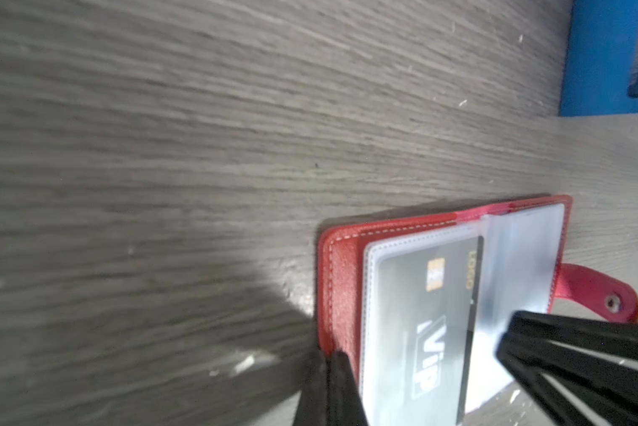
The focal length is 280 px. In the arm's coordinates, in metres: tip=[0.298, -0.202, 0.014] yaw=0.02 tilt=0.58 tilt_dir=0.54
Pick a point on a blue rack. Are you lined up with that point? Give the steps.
Blue rack: pixel (607, 54)
Going straight down, the gripper lands at: (317, 371)
Gap right in the picture ≈ 0.137 m
Gap up in the picture ≈ 0.108 m
Picture right, in the arm's axes = (cos(yaw), sin(yaw)) = (cos(0.02), sin(0.02)) = (1.000, 0.020)
Picture up, in the arm's axes = (-sin(yaw), cos(yaw)) = (-0.020, 1.000)
Move = gap right × picture right + gap up × picture up = 0.137 × (1.000, 0.020) + 0.108 × (-0.020, 1.000) = (0.135, 0.111) m
Target = tip + move = (0.298, -0.202) + (0.135, 0.111) = (0.433, -0.091) m
Length of the move = √(0.135² + 0.111²) = 0.175 m
Lined up (within 0.02 m)? 0.175 ≥ 0.02, so no
